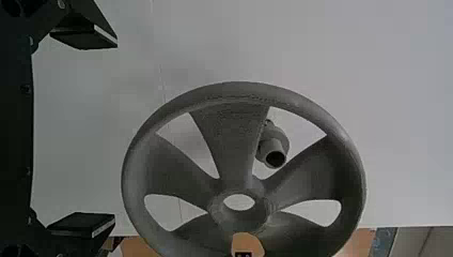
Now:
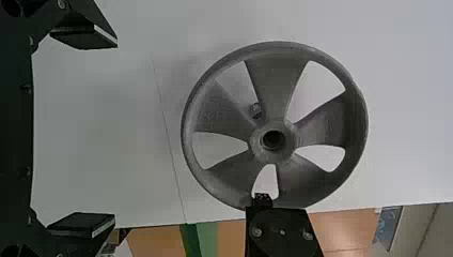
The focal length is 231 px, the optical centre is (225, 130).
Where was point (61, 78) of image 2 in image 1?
[70, 86]
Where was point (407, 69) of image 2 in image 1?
[408, 95]
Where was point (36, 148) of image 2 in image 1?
[39, 152]
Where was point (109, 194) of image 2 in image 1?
[108, 201]
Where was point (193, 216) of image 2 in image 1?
hidden
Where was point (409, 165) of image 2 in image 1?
[406, 188]
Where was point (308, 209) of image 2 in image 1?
hidden
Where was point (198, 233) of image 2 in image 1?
hidden
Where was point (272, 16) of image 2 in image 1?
[281, 39]
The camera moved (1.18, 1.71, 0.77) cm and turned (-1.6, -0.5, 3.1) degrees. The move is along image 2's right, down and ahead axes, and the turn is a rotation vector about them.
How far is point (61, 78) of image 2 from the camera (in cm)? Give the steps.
Match in image 1: (70, 86)
Lens distortion: small
Without the rotation = (70, 86) rotated by (1.6, 0.5, -3.1) degrees = (70, 88)
Shift in y = 88 - 78 = 10 px
Pixels from centre = 88 - 130 = -42 px
Depth = (focal length · move down - pixels from centre · move ahead) / shift = (231 · 1.71 - (-42) · 0.77) / 10 = (395.01 - (-32.34)) / 10 = 427.35 / 10 = 42.7 cm
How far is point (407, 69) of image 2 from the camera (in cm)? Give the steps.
Match in image 1: (408, 95)
Lens distortion: small
Without the rotation = (408, 95) rotated by (1.6, 0.5, -3.1) degrees = (410, 78)
Shift in y = 78 - 69 = 9 px, too small to triangulate
Depth ≈ 44.0 cm
